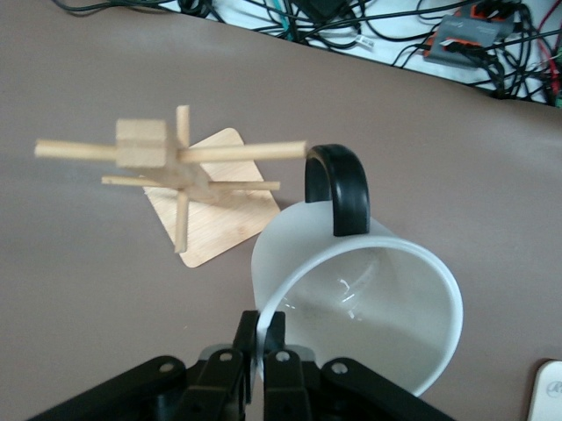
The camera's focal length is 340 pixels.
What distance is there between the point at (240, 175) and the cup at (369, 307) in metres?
0.34 metres

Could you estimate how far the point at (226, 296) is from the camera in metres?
0.51 metres

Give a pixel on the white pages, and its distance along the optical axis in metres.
White pages not found

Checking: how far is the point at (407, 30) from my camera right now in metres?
0.56 metres

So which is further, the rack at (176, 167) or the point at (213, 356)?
The rack at (176, 167)

